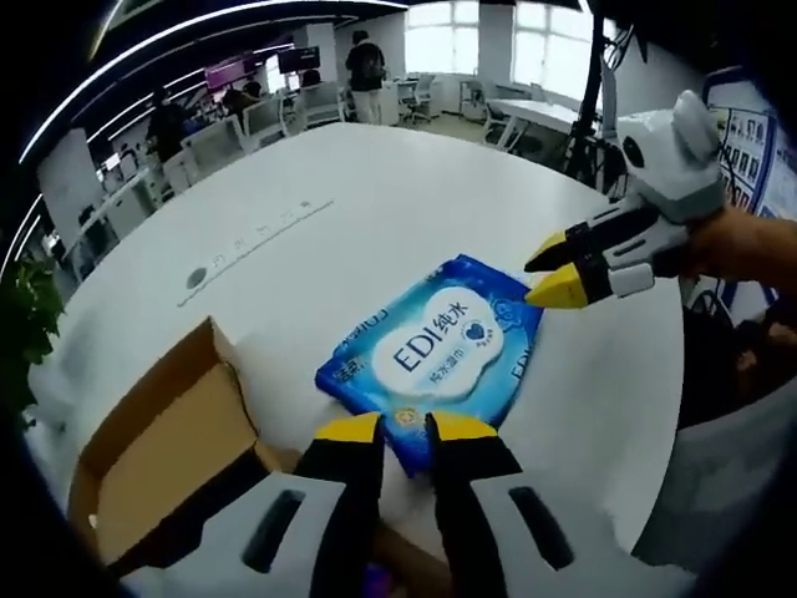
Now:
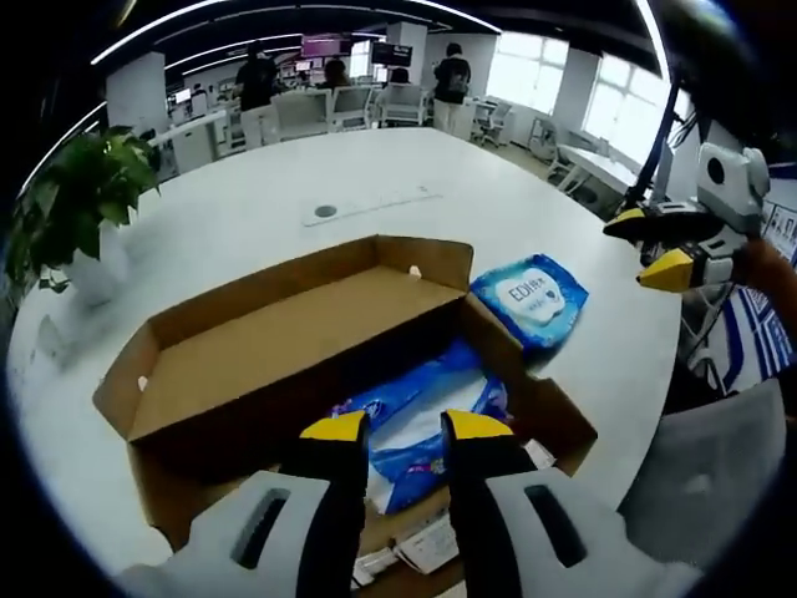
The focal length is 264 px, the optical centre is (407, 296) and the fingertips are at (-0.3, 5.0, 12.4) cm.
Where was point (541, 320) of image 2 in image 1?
[454, 394]
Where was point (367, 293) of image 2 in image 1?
[203, 413]
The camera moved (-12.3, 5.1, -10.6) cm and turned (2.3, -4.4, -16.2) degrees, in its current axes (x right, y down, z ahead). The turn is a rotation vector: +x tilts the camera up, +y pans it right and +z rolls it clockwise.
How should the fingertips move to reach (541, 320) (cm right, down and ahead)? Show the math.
Match in image 1: (454, 394)
Lens distortion: small
With the camera's turn undone = (454, 394) rotated by (-2.3, 4.4, 16.2) degrees = (444, 420)
Shift in y = 420 - 320 = 100 px
Pixels from centre = 420 - 296 = 124 px
Depth = (focal length * move down - pixels from centre * move ahead) / shift = (264 * 5.1 - 124 * (-10.6)) / 100 = (1346.4 - (-1314.4)) / 100 = 2660.8 / 100 = 26.6 cm
Right of the camera ~ 14.8 cm
Down from the camera ~ 2.7 cm
From the fingertips = (right, down, depth) - fingertips = (14.8, 2.7, 26.6) - (-0.3, 5.0, 12.4) = (15.1, -2.3, 14.2) cm
If I closed now, would that point be between the fingertips? no
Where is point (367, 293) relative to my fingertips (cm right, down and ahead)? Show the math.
Match in image 1: (203, 413)
Lens distortion: too large to triangulate
Depth by eye ~ 23.8 cm
Right of the camera = (x - centre x) * depth / focal length = (367 - 407) * 23.8 / 264 = -3.6 cm
Down from the camera = (y - centre y) * depth / focal length = (293 - 296) * 23.8 / 264 = -0.3 cm
From the fingertips = (right, down, depth) - fingertips = (-3.6, -0.3, 23.8) - (-0.3, 5.0, 12.4) = (-3.3, -5.3, 11.4) cm
If I closed now, would that point be between the fingertips? no
